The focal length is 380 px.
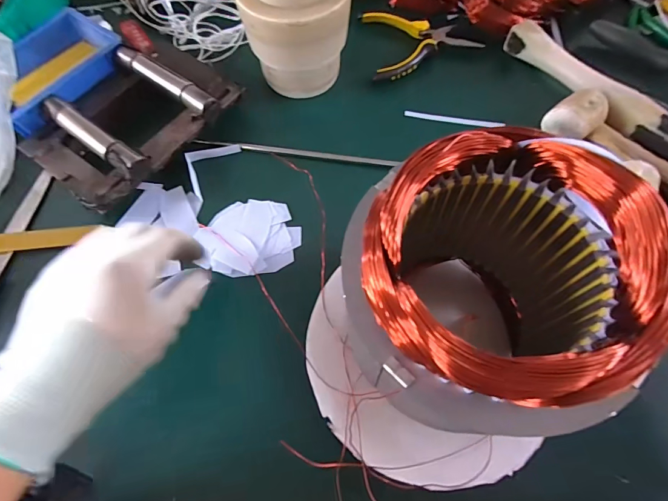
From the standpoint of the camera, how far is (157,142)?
0.385 m

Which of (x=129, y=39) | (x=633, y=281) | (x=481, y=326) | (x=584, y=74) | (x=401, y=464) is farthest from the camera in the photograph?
(x=129, y=39)

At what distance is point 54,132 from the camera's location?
0.391m

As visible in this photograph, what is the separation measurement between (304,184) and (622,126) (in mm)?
335

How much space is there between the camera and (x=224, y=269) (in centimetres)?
35.3

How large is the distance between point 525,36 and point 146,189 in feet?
1.510

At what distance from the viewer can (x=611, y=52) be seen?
47.0 cm

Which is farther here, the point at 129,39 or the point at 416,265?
the point at 129,39

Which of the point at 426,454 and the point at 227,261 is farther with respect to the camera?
the point at 227,261

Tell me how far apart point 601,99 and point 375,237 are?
0.355 m

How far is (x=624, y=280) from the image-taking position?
17.3 cm

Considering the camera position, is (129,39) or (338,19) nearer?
(338,19)

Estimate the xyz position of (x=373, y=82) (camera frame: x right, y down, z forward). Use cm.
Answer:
(4.7, -19.8, 44.7)

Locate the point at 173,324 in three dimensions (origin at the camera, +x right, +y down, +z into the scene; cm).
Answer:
(-11.2, 5.2, 26.2)

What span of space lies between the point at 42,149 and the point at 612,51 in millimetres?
661

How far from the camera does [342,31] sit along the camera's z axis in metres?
0.379

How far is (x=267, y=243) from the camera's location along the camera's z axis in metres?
0.363

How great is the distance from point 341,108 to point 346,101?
0.034 feet

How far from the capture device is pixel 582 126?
0.378 meters

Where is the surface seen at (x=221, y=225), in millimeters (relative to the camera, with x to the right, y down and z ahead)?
(-112, -24, 373)

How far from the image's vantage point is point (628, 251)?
17.1 centimetres

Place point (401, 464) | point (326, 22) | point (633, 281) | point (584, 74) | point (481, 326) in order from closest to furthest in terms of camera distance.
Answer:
point (633, 281) < point (401, 464) < point (481, 326) < point (326, 22) < point (584, 74)

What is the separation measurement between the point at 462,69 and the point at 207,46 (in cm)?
31.8
